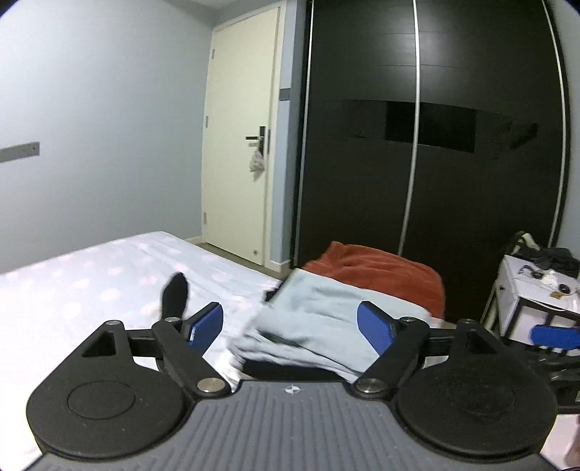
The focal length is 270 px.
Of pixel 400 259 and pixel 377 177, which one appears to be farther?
pixel 377 177

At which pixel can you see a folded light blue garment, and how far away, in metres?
(319, 319), 0.313 metres

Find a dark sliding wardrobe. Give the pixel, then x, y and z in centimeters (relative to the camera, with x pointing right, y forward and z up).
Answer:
(428, 145), at (73.3, 132.6, 52.9)

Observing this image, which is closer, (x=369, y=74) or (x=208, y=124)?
(x=369, y=74)

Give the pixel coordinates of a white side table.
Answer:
[537, 290]

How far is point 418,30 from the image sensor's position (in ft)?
3.68

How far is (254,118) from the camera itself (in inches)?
74.28

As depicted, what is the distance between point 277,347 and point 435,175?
1.41 meters

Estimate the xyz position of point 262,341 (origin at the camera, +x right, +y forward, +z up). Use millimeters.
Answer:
(-38, 304, -117)

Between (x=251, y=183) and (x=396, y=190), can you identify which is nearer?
(x=396, y=190)

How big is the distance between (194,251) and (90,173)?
112.7 centimetres

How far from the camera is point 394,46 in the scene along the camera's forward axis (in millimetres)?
1243

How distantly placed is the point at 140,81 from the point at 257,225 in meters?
1.49

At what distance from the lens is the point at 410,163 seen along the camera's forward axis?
1422mm

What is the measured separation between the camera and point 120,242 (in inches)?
44.72

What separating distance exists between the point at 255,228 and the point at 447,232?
1.41 metres

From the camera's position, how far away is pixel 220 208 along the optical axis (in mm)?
2332

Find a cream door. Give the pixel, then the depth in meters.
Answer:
(243, 145), 2.005 meters

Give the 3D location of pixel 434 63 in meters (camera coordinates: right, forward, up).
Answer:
(0.772, 1.146, 0.984)

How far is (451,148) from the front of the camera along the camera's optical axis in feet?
4.09

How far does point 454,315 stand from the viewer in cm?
146.6

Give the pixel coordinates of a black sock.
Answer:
[176,294]

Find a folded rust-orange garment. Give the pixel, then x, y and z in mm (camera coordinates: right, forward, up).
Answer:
[377, 268], at (165, 533, -55)
